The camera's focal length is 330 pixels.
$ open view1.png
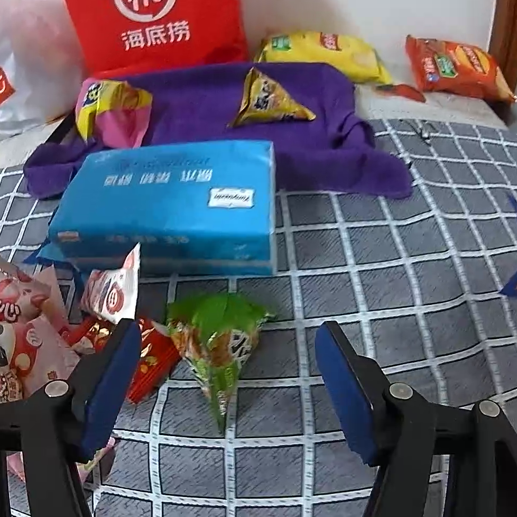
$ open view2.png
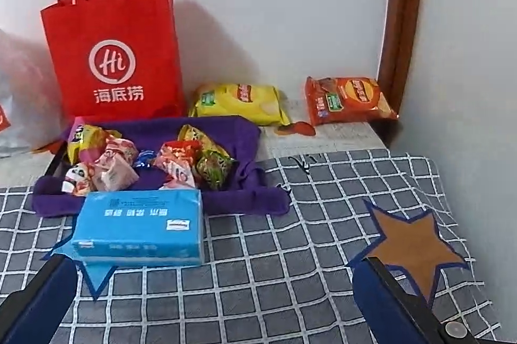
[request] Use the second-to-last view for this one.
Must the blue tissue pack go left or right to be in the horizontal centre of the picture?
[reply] right
